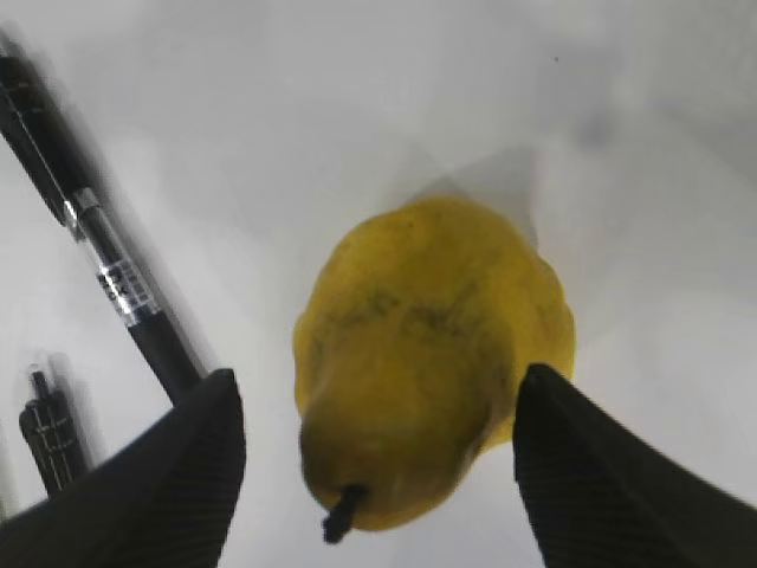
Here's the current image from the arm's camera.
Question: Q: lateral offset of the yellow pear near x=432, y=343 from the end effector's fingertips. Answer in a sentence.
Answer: The sideways correction needed to align the end effector with the yellow pear near x=432, y=343 is 12mm to the right.

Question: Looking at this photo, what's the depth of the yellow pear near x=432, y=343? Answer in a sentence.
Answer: Along the camera's viewing axis, the yellow pear near x=432, y=343 is 117mm out.

